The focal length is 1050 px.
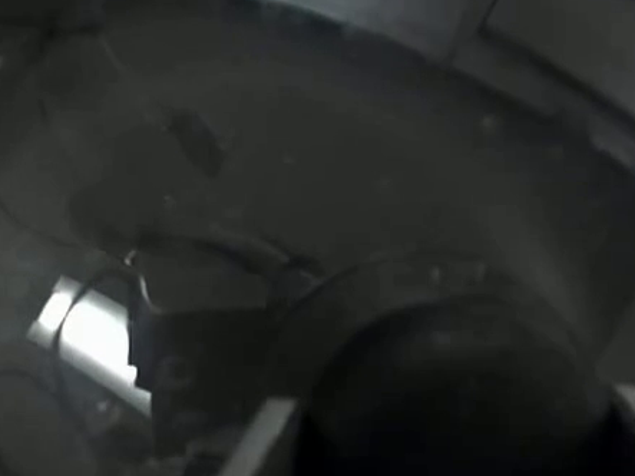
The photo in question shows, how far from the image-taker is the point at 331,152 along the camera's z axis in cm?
22.1

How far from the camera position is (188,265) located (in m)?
0.209

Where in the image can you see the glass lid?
(301,154)

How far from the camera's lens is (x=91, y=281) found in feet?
0.684

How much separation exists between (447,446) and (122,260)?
0.081 meters

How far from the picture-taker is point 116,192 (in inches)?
8.43

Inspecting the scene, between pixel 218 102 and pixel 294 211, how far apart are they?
0.028 meters

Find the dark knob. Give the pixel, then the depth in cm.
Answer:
(459, 432), 16.2 cm

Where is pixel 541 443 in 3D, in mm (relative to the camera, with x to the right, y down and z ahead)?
(34, 32, 162)

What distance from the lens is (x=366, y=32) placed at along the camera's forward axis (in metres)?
0.229

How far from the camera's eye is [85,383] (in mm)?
205

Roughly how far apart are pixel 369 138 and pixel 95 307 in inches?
2.63

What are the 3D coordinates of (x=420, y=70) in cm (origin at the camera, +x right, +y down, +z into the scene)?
(2.1, -3.5, 22.9)

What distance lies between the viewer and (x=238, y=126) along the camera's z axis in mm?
220

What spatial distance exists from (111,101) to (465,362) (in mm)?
98

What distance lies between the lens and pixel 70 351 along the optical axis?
20.7cm
